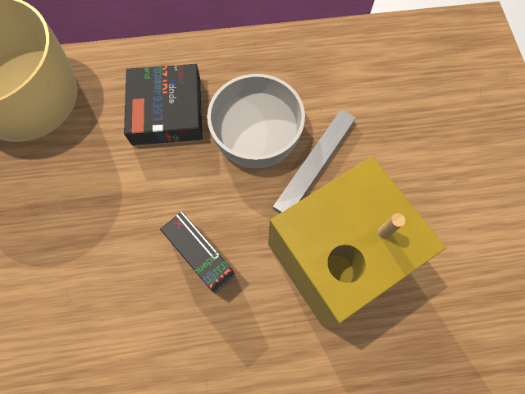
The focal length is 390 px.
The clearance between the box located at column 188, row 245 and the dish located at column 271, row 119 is 5.8 cm.
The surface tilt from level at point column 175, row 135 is 90 deg.
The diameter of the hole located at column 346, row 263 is 2.2 cm.
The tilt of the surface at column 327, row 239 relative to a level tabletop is 0 deg.
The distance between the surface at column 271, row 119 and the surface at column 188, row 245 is 13.1 cm.
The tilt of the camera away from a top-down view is 19 deg.
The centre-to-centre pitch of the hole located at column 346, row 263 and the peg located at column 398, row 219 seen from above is 3.0 cm.
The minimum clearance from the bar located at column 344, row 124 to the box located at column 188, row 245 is 5.6 cm.
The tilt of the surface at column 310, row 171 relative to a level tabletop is 0 deg.
